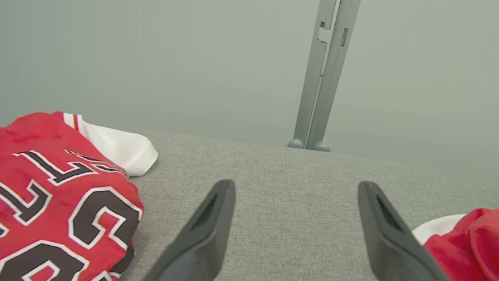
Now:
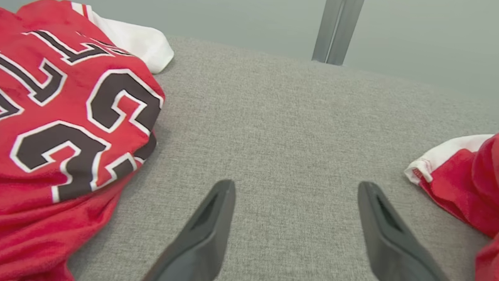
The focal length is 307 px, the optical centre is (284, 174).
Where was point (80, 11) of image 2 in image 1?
[70, 122]
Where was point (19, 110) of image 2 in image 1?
[4, 231]
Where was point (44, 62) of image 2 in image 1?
[32, 183]
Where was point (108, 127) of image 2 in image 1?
[88, 243]
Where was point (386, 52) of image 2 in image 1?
[361, 129]
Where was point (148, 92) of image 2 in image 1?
[128, 206]
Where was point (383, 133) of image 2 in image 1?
[355, 222]
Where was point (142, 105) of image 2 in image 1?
[122, 219]
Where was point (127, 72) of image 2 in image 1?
[109, 189]
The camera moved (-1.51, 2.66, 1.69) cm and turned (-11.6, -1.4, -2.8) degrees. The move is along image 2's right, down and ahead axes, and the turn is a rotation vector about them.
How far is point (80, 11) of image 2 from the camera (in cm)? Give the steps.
In image 1: (70, 122)
Lens distortion: too large to triangulate
Depth ≈ 28.0 cm
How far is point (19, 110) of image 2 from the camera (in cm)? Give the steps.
In image 1: (4, 231)
Lens distortion: too large to triangulate
Depth ≈ 17.5 cm
